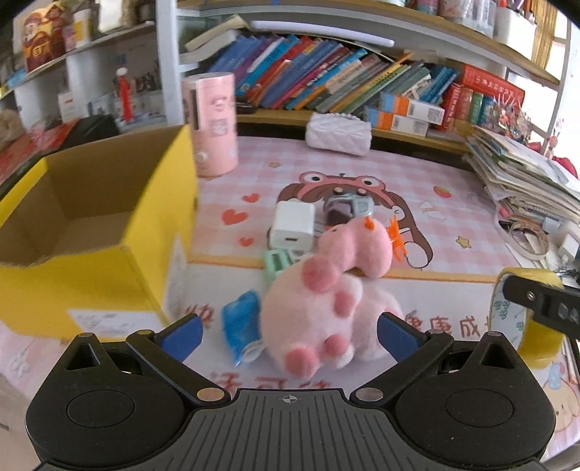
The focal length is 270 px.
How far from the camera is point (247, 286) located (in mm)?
261

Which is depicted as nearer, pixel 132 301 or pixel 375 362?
pixel 132 301

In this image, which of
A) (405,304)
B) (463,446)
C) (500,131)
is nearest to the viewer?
(463,446)

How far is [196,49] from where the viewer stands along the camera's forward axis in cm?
45.4

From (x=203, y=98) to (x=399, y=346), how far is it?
1.211 ft

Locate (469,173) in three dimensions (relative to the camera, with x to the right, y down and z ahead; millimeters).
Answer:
(404, -174, 502)

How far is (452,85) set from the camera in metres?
0.460

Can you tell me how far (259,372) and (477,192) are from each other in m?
0.513

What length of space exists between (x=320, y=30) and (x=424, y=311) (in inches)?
21.67

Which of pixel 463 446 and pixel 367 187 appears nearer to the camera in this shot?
pixel 463 446

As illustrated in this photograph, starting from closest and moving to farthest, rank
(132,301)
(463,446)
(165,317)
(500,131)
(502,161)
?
(463,446) → (132,301) → (165,317) → (502,161) → (500,131)

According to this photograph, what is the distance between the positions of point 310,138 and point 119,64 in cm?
81.2

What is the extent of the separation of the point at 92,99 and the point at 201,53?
0.478 m

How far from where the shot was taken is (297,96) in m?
0.552

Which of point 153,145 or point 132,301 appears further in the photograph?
point 153,145

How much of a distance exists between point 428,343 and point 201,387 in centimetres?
7.5

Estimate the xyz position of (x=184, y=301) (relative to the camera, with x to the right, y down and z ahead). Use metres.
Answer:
(-0.102, 0.050, 0.241)

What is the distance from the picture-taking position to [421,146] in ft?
1.750

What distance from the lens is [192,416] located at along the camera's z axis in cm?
5.1

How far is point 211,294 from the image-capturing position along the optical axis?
25.0 centimetres

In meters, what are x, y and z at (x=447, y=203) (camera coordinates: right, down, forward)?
(0.263, -0.079, 0.397)

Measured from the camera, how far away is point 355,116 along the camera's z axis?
1.756ft

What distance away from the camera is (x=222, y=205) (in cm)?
35.4
